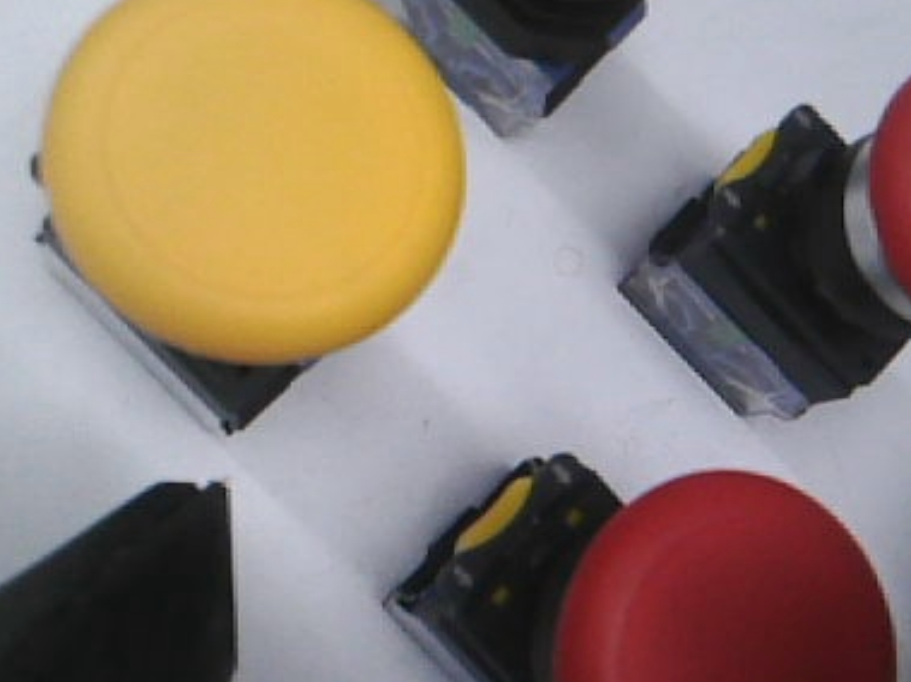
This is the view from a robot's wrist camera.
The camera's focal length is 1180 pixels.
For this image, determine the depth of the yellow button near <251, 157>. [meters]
0.109 meters
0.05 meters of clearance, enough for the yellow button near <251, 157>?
yep
